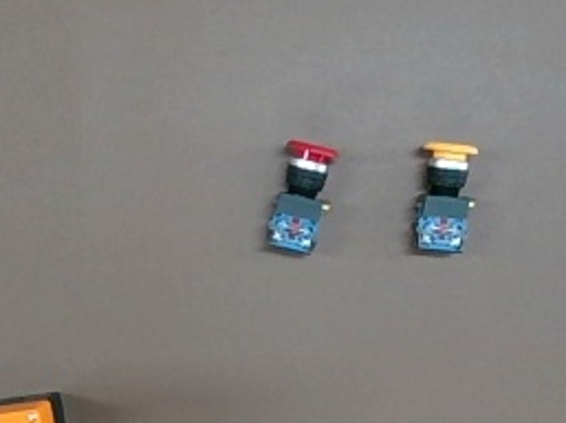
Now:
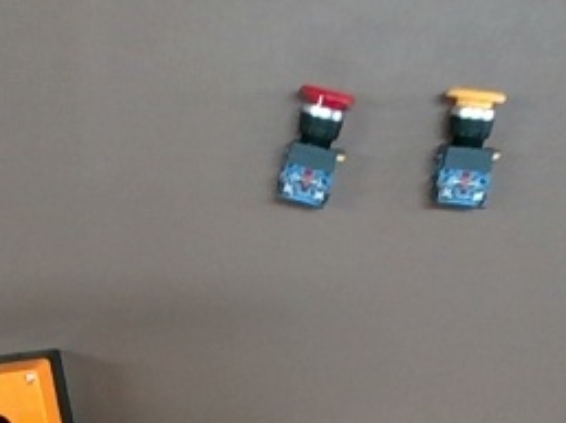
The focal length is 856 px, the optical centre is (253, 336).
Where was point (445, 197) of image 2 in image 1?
[425, 242]
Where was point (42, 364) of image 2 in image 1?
[44, 405]
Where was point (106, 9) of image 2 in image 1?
[106, 73]
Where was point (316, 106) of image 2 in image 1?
[302, 160]
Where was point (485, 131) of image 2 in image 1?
[460, 180]
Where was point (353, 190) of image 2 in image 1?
[338, 237]
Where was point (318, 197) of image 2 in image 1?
[305, 244]
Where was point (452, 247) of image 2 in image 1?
[433, 291]
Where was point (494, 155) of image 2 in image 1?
[469, 203]
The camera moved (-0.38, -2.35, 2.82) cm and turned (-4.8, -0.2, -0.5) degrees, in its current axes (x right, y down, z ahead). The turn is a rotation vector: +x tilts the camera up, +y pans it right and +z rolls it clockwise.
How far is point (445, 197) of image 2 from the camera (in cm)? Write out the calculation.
In image 1: (425, 242)
Lens distortion: small
Without the rotation = (425, 242) rotated by (4.8, 0.2, 0.5) degrees = (431, 170)
Disparity in y = 170 - 197 = -27 px
Pixels from centre = 170 - 336 = -166 px
Depth = (focal length * move down - pixels from centre * move ahead) / disparity = (856 * (-2.35) - (-166) * 2.82) / (-27) = (-2011.6 - (-468.12)) / (-27) = -1543.48 / (-27) = 57.2 cm
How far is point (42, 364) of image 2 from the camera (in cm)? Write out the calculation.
In image 1: (44, 405)
Lens distortion: small
Without the rotation = (44, 405) rotated by (4.8, 0.2, 0.5) degrees = (48, 331)
Disparity in y = 331 - 364 = -33 px
Pixels from centre = 331 - 336 = -5 px
Depth = (focal length * move down - pixels from centre * move ahead) / disparity = (856 * (-2.35) - (-5) * 2.82) / (-33) = (-2011.6 - (-14.1)) / (-33) = -1997.5 / (-33) = 60.5 cm
